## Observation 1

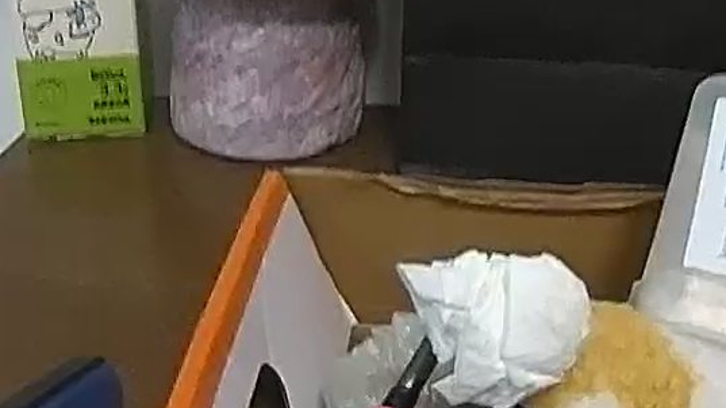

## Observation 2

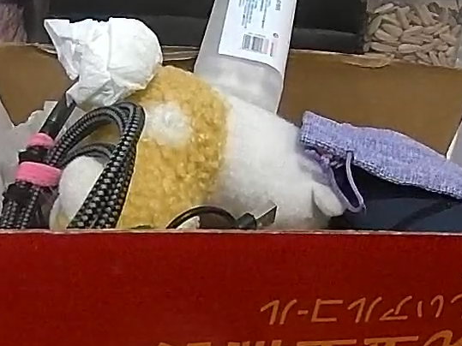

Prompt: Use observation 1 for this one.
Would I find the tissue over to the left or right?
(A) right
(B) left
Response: (A)

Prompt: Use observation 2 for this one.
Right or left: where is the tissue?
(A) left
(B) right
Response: (A)

